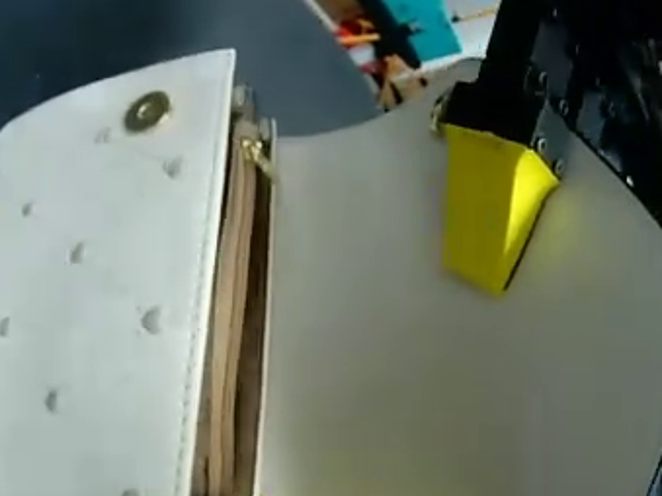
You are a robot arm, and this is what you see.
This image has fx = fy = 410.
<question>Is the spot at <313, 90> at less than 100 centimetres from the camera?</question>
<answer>yes</answer>
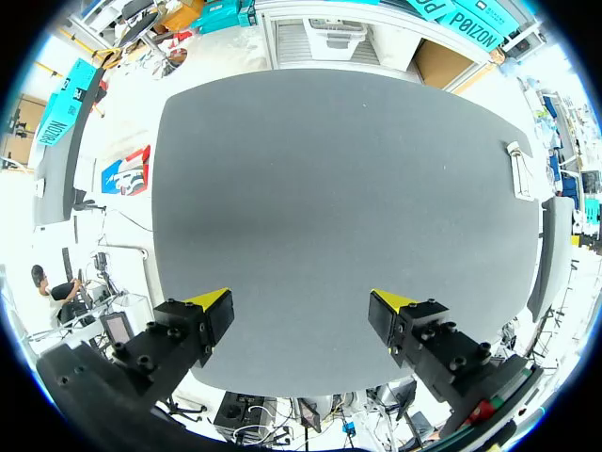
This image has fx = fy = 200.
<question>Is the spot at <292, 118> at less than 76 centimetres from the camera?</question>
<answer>yes</answer>
